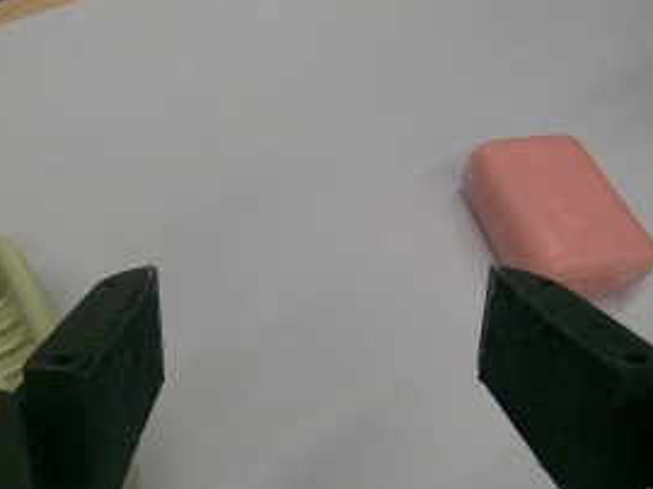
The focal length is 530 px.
Question: Set the gripper width for the pink soap bar: how wide is it? Measure in meters. Round it. Format: JSON
Answer: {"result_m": 0.08}

Question: What is the distance between the camera and the pink soap bar? Measure in meters. Round it. Format: JSON
Answer: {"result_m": 0.21}

